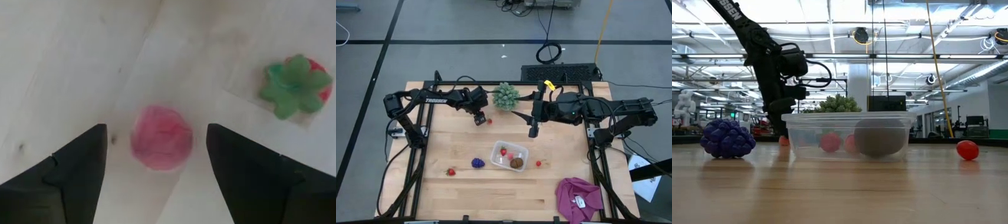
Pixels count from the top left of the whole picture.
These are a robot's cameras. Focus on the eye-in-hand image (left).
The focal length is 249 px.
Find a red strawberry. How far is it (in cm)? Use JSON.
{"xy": [162, 137], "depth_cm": 11.9}
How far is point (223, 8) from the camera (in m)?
0.13
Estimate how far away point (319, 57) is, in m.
0.12
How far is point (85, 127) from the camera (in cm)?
13.2
